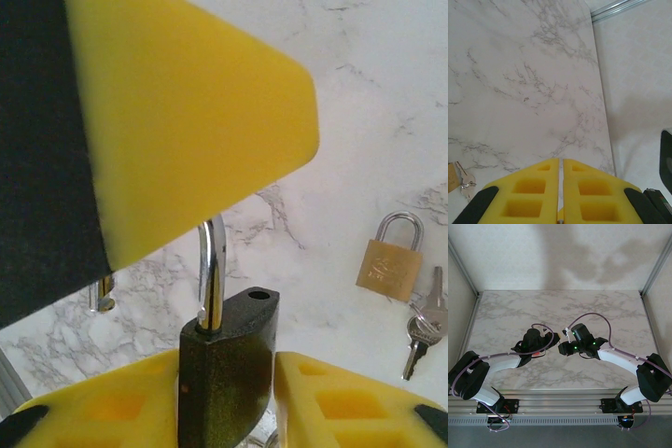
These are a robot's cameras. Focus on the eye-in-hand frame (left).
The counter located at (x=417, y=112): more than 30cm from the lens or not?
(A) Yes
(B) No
B

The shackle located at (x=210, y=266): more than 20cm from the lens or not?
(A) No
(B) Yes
A

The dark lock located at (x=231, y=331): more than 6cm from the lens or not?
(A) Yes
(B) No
A

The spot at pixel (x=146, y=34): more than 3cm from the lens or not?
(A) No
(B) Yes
B

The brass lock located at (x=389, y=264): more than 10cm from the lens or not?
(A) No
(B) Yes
B

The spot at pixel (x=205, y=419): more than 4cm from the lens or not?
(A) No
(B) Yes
B

